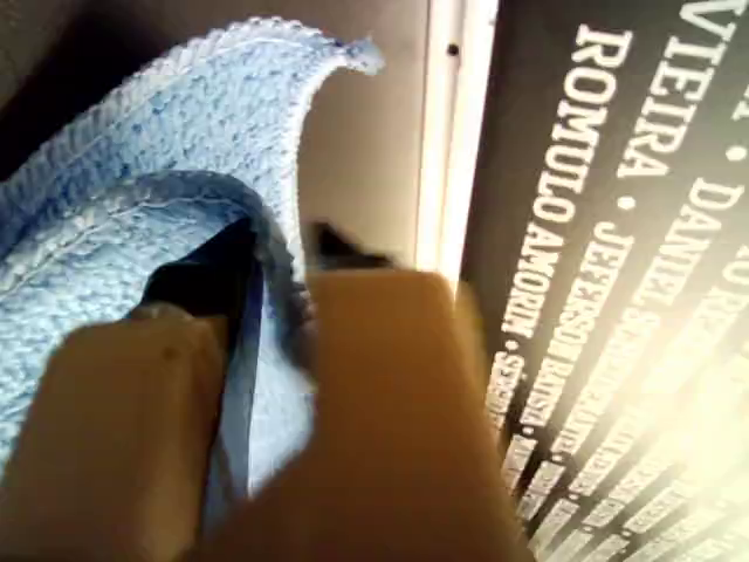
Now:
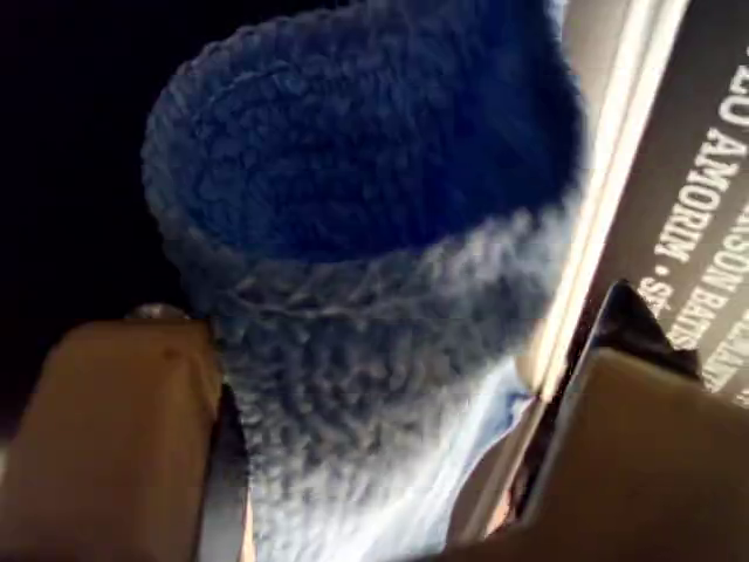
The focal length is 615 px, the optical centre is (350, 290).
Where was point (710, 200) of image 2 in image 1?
[542, 284]
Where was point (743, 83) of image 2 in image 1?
[550, 186]
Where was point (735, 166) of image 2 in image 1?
[557, 255]
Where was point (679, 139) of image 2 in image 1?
[505, 234]
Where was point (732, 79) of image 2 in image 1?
[539, 182]
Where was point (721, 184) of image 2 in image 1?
[548, 270]
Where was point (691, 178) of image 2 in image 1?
[521, 266]
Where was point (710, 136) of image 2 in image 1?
[531, 230]
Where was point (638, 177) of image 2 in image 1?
[475, 266]
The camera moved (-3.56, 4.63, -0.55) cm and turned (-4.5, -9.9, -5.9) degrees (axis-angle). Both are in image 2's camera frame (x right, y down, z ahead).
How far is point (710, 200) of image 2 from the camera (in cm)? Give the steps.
Match in image 1: (542, 284)
Lens distortion: small
Without the rotation = (542, 284) rotated by (4.5, 9.9, 5.9) degrees = (669, 260)
Shift in y = 260 - 200 = 60 px
Pixels from centre = 260 - 290 = -30 px
Depth = (focal length * move down - pixels from centre * move ahead) / shift = (615 * 4.63 - (-30) * (-0.55)) / 60 = (2847.45 - 16.5) / 60 = 2830.95 / 60 = 47.2 cm
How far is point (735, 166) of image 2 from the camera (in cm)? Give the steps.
Match in image 1: (557, 255)
Lens distortion: small
Without the rotation = (557, 255) rotated by (4.5, 9.9, 5.9) degrees = (691, 231)
Shift in y = 231 - 166 = 65 px
Pixels from centre = 231 - 290 = -59 px
Depth = (focal length * move down - pixels from centre * move ahead) / shift = (615 * 4.63 - (-59) * (-0.55)) / 65 = (2847.45 - 32.45) / 65 = 2815 / 65 = 43.3 cm
